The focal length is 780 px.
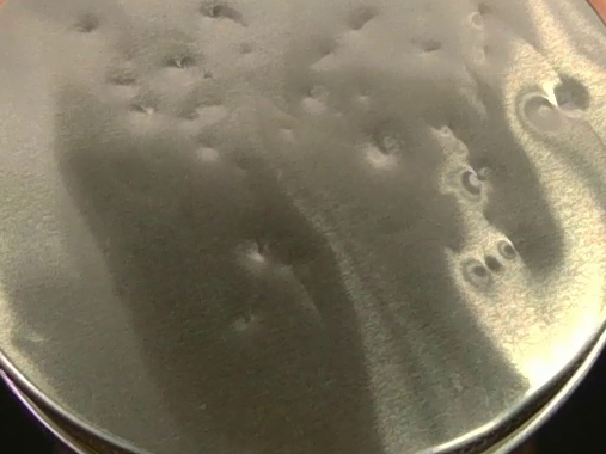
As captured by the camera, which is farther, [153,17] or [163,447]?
[153,17]

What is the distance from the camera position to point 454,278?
77 millimetres

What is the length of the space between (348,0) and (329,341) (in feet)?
0.137

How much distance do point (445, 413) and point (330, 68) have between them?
0.129 feet

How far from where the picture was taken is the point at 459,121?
84 mm

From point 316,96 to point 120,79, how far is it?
2.2 centimetres

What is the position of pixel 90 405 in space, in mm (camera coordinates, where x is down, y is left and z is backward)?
(16, 19, -72)

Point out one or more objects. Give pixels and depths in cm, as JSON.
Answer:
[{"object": "dented round gold lid", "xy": [294, 165], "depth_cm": 8.2}]

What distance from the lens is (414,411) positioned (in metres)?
0.072

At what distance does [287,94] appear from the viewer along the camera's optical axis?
0.086 meters

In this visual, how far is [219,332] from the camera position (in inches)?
2.94

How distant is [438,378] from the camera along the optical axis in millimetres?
73

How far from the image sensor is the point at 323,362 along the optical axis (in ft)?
0.241

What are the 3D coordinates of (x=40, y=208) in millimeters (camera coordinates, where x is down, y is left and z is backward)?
(-2, 27, -81)

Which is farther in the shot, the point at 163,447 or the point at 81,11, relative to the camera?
the point at 81,11

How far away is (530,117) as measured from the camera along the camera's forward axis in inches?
3.33

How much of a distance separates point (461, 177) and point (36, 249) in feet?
0.145
